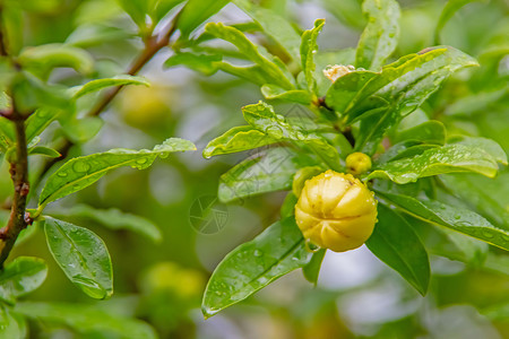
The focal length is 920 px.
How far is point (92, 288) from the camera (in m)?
0.237
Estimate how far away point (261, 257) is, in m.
0.253
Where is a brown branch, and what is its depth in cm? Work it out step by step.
Location: (112, 94)
Opposite edges: (37, 183), (178, 16)
Size in the image = √((178 - 37)² + (183 - 16)²) = 219 px
True size ≈ 7.4 cm
Distance = focal length × true size / size in the image = 920 × 7.4 / 219 = 31.1 cm
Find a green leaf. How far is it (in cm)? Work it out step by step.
Location: (100, 167)
Opposite edges: (42, 190), (190, 141)
Size in the image = √((190 - 42)² + (190 - 141)²) = 156 px
True size ≈ 4.0 cm
Distance = focal length × true size / size in the image = 920 × 4.0 / 156 = 23.6 cm
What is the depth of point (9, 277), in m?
0.263
